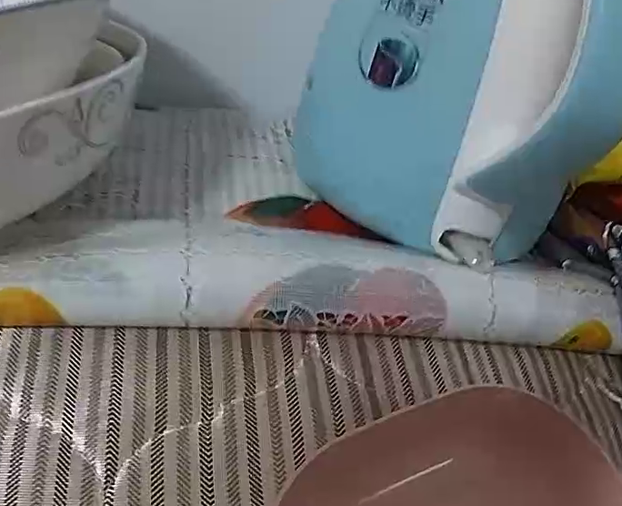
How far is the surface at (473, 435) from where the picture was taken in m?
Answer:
0.182 m
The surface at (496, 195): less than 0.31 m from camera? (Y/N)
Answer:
Y
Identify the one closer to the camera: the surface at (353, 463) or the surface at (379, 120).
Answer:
the surface at (353, 463)
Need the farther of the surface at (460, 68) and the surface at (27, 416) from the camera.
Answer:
the surface at (460, 68)
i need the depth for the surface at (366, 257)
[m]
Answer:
0.223 m
